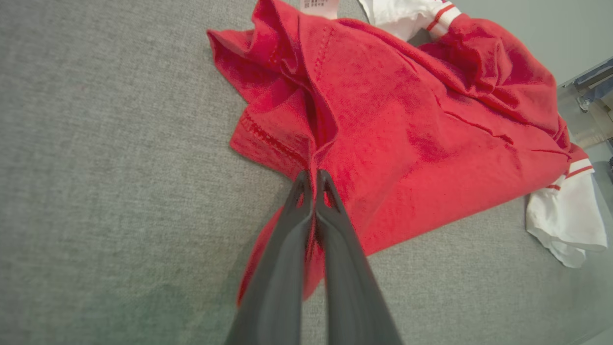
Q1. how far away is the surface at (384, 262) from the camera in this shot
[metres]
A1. The depth is 0.135 m.

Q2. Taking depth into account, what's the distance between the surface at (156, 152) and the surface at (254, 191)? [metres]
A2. Approximately 0.044 m.

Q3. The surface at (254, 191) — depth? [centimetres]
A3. Its depth is about 11.3 cm.

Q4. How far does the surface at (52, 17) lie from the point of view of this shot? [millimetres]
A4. Its depth is about 94 mm.

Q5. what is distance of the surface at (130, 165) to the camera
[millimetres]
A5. Looks like 94 mm.

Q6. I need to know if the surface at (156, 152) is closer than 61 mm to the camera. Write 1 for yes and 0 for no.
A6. 0

